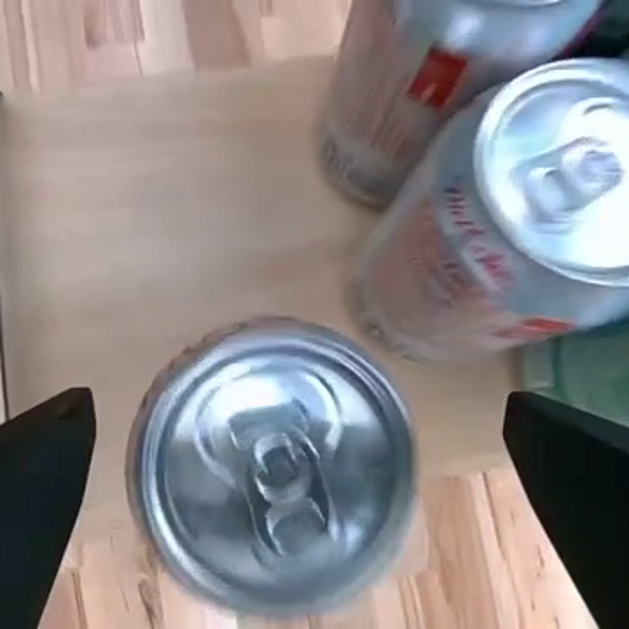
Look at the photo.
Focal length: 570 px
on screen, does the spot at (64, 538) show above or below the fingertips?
Below.
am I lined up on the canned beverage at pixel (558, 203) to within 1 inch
Nope.
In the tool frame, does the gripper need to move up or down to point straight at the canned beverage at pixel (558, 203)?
Up.
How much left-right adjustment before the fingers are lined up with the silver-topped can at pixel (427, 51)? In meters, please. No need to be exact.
Right: 0.03 meters.
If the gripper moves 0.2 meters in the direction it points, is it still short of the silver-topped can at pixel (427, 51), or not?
Nope.
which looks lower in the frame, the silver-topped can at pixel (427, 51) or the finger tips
The finger tips.
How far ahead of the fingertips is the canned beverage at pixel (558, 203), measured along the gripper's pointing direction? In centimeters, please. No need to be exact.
3 centimeters.
